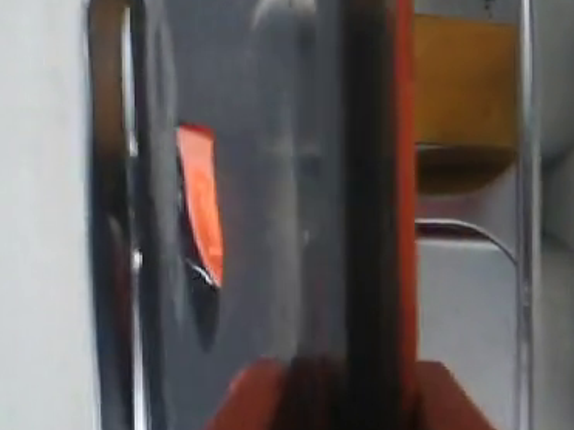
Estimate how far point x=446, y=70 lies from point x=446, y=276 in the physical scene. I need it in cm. 6.5 cm
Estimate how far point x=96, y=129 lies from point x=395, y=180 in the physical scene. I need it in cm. 15.8 cm
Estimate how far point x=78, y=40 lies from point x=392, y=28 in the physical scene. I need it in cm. 27.3 cm
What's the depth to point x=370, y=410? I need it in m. 0.099 m
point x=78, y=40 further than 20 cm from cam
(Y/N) Y
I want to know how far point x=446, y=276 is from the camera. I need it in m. 0.227 m
